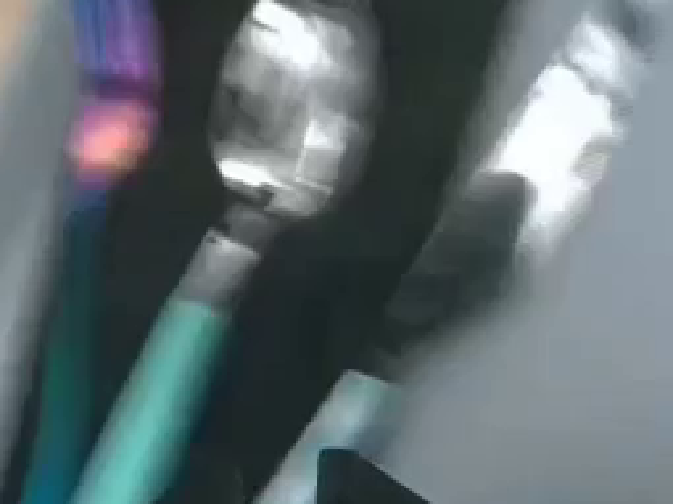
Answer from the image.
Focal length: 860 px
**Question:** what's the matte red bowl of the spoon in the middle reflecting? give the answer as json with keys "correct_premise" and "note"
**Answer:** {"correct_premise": false, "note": "the spoon's bowl isn't matte red, it's shiny silver with bright reflections"}

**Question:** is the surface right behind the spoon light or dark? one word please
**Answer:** dark

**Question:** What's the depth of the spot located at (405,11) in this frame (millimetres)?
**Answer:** Around 210 millimeters.

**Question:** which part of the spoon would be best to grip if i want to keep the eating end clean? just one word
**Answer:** handle

